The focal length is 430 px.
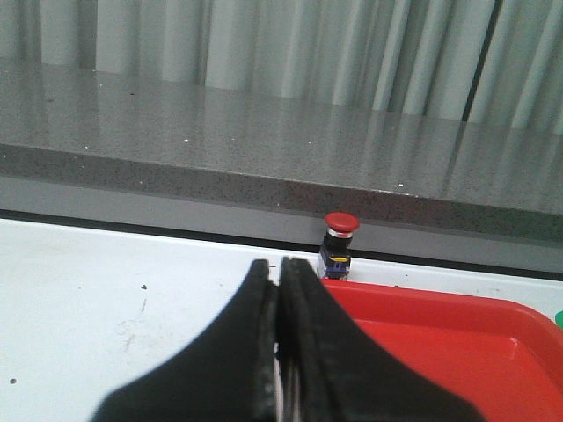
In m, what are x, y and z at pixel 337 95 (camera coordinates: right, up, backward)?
(0.148, 0.259, -1.164)

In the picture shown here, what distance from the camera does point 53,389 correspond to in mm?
315

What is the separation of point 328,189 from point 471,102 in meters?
0.839

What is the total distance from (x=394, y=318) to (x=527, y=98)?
97.6cm

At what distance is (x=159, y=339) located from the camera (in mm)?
378

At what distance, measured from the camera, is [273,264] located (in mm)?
526

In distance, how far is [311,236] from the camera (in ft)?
1.850

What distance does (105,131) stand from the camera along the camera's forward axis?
0.615 m

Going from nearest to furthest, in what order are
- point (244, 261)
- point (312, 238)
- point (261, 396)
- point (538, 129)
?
point (261, 396), point (244, 261), point (312, 238), point (538, 129)

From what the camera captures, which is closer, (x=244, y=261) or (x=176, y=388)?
(x=176, y=388)

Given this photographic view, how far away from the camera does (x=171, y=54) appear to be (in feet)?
3.706

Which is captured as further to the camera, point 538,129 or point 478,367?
point 538,129

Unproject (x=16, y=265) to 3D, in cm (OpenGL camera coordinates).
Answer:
(-27.7, -7.7, -45.3)

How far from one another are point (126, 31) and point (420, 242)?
0.926 m

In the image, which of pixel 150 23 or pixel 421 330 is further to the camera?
pixel 150 23

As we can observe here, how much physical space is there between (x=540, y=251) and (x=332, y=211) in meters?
0.278

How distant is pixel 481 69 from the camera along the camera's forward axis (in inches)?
45.27

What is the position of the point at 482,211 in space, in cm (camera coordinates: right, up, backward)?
(24.9, -2.5, -54.0)

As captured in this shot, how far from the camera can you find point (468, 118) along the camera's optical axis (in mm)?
1195

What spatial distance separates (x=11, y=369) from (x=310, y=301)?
1.088 feet

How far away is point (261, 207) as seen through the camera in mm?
545

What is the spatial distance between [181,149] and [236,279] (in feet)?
0.677

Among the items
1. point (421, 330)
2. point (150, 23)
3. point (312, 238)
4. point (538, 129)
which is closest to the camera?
point (421, 330)
